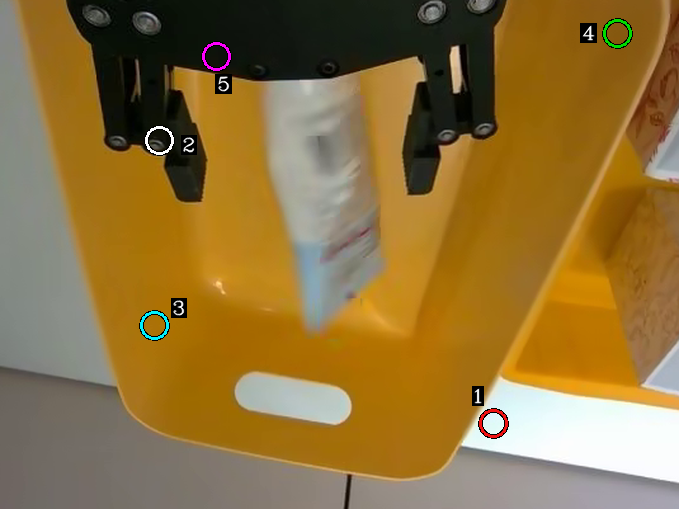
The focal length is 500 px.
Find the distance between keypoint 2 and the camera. 0.149 m
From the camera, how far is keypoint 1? 0.438 m
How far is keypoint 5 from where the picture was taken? 0.111 m
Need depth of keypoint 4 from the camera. 0.153 m
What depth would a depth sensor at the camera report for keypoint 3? 0.312 m
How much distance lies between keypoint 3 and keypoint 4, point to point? 0.281 m
